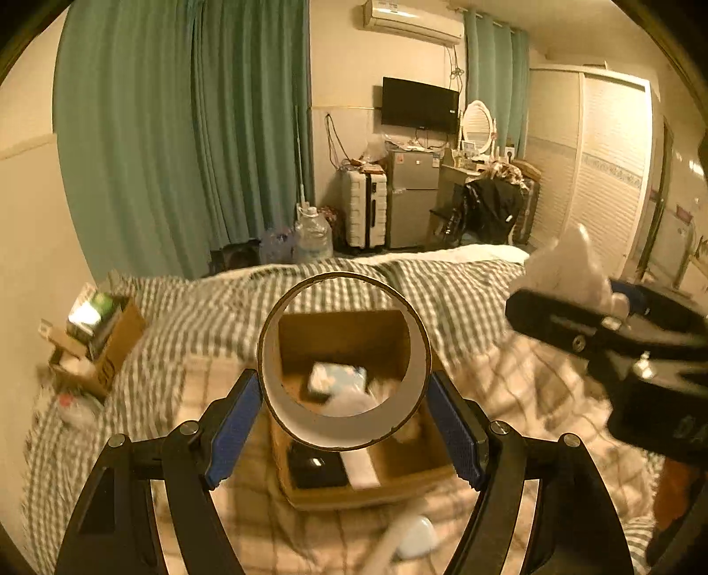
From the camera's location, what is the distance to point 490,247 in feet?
2.76

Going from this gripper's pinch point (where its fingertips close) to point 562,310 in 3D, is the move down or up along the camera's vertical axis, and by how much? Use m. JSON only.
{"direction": "up", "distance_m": 0.032}

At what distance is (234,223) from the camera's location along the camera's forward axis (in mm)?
2155

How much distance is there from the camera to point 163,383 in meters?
0.30

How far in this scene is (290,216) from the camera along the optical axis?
7.366 feet

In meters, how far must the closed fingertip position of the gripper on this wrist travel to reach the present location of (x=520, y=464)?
0.09

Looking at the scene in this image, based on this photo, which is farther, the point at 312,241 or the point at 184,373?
the point at 312,241

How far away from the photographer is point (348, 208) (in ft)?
6.35

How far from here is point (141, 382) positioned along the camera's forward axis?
315 millimetres

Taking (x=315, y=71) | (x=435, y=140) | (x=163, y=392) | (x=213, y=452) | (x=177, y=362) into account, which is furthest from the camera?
(x=435, y=140)

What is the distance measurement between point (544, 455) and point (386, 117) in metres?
2.38

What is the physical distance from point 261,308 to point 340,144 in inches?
78.53

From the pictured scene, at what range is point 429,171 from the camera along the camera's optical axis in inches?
72.52

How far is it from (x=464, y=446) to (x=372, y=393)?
0.29 meters

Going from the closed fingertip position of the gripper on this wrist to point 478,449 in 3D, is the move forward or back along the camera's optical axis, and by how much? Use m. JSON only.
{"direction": "back", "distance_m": 0.067}

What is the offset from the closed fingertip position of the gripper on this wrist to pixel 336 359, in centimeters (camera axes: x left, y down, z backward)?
(1.0, 4.7, -25.8)

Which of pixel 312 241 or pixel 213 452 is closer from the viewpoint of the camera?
pixel 213 452

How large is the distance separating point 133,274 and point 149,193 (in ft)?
1.42

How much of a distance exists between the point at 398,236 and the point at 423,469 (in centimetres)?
196.5

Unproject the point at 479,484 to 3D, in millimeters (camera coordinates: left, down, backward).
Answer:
(-37, 50, -56)

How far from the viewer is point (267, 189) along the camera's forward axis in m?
2.06

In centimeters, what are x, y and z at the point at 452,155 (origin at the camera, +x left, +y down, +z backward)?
(-93.2, -125.9, -194.4)

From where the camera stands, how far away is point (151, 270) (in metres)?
1.04

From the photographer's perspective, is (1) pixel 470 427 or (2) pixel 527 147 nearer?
(1) pixel 470 427

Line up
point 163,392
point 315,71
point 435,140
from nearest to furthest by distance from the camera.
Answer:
1. point 163,392
2. point 315,71
3. point 435,140

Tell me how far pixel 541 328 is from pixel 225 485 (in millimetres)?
313

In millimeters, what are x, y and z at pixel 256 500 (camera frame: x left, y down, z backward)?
(96, 217, -232)
